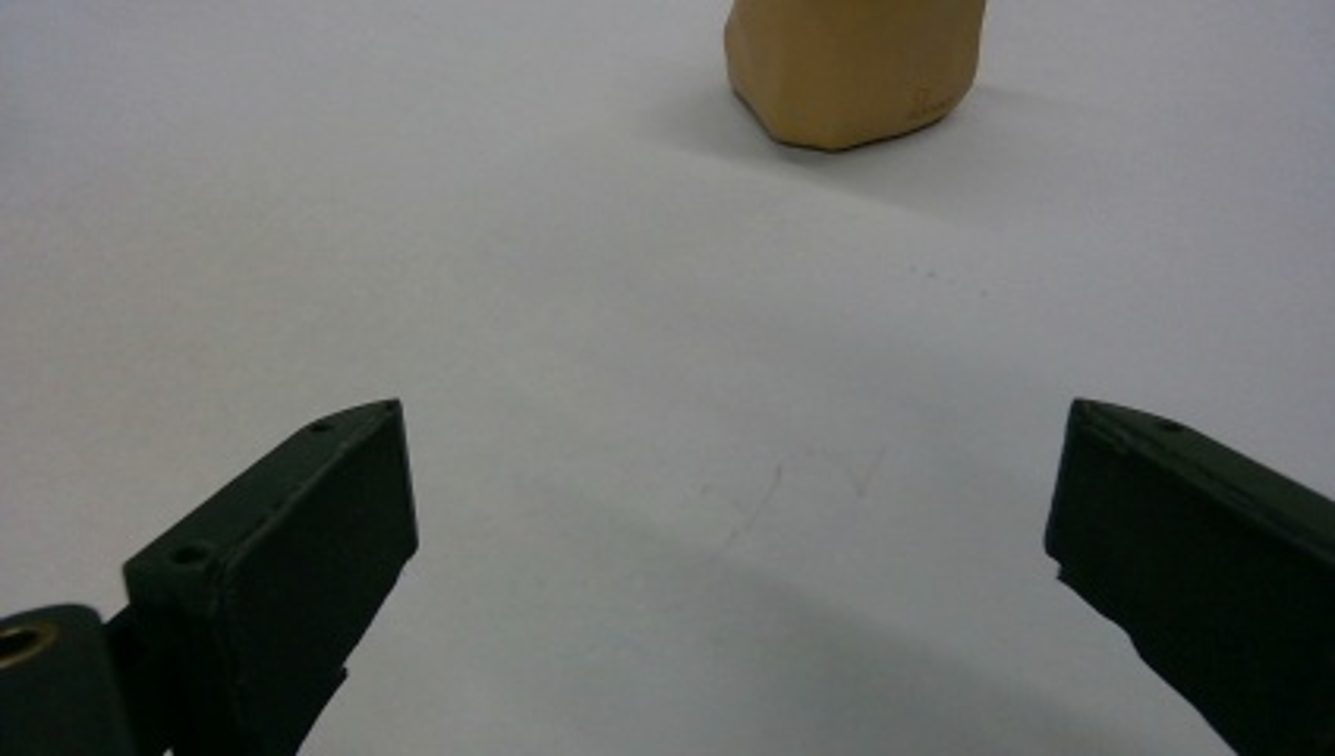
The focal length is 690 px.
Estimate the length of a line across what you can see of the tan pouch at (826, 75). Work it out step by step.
True size ≈ 7.9 cm
Edge pixels: (732, 75), (974, 75)
Apparent size = 974 − 732 = 242 px
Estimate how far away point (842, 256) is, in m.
0.197
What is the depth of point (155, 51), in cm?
28.7
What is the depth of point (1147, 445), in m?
0.075
